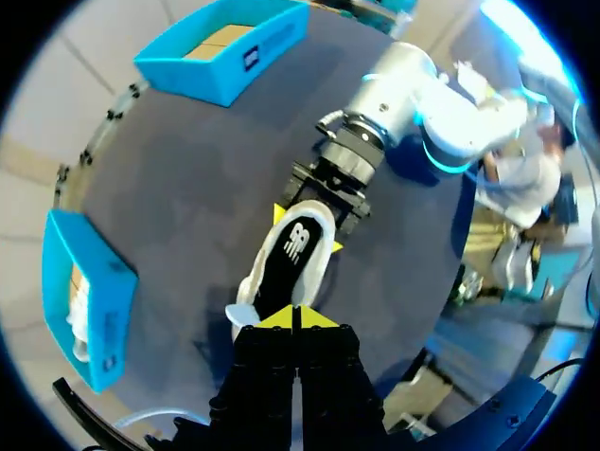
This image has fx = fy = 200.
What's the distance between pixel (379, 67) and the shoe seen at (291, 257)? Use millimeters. 321 millimeters
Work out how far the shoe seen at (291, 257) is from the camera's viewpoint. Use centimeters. 30.4 centimeters
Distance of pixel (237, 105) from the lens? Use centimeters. 36.3 centimeters
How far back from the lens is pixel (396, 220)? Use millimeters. 363 millimeters
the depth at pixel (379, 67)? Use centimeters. 20.5 centimeters
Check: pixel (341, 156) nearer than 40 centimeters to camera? yes
